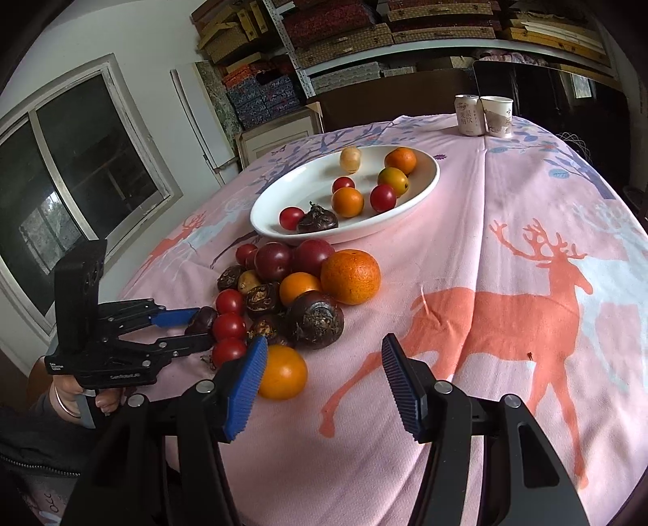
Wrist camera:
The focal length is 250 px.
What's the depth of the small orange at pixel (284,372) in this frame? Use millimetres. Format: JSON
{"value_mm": 137}
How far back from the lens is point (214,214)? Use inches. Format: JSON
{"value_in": 19.3}
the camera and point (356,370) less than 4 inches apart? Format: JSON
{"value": false}
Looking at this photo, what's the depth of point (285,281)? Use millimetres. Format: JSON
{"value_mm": 195}
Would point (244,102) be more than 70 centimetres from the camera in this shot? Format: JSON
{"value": true}
